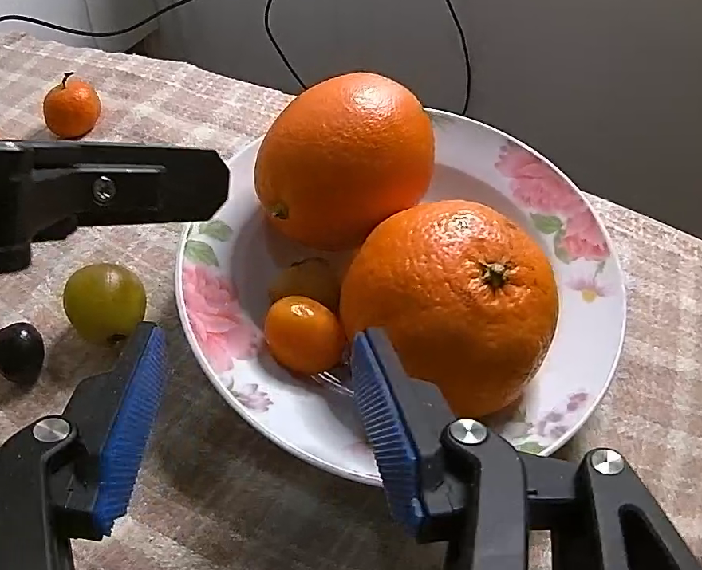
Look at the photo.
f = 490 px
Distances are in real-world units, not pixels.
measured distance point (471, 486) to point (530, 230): 161 mm.
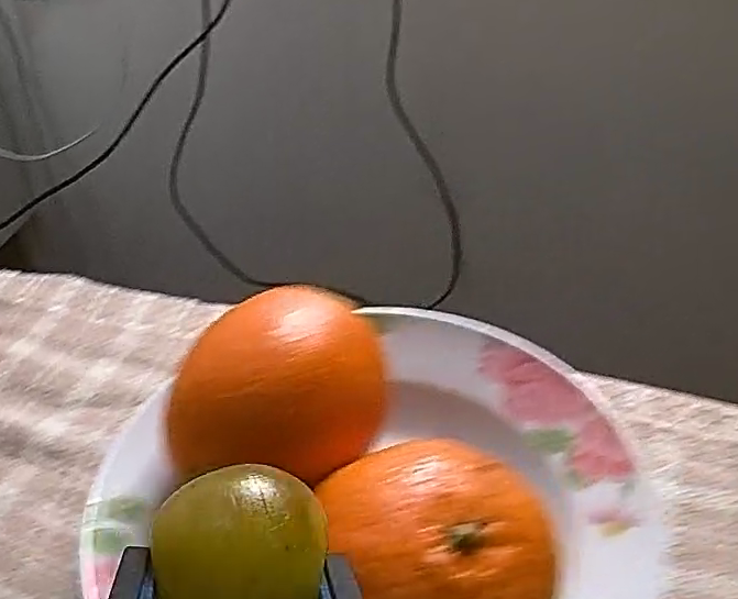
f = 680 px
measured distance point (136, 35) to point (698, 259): 497 mm.
